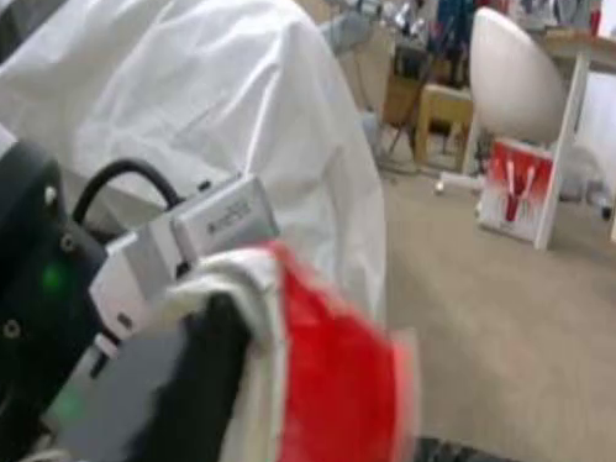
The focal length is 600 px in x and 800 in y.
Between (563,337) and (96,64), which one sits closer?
(96,64)

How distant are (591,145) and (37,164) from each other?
170.97 inches

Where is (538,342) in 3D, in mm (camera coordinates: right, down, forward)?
(648, 233, 1599)

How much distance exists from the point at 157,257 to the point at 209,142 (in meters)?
0.359

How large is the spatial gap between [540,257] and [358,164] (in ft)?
6.440

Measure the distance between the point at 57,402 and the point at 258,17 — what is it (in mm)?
463

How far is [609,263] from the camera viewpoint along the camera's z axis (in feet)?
8.390

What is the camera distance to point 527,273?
2.173 meters

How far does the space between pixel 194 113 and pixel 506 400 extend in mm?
932

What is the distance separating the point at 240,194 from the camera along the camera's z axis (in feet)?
0.878

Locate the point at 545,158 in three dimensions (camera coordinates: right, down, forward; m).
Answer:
(1.022, -0.241, 2.498)

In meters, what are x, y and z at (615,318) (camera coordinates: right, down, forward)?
(1.035, 0.214, 1.878)

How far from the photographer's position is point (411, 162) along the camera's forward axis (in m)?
3.711

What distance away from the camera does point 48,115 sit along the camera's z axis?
60.6 cm

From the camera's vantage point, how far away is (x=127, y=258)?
0.775ft

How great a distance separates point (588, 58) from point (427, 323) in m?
1.444

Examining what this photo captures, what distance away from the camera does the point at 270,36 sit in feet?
2.055

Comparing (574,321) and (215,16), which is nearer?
(215,16)

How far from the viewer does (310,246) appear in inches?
24.73

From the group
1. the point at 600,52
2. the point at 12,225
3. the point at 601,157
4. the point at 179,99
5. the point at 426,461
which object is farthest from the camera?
the point at 601,157

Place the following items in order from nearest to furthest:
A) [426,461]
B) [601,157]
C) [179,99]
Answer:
[426,461], [179,99], [601,157]

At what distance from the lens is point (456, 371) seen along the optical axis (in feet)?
4.482

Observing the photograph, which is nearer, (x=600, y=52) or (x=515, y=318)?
(x=515, y=318)
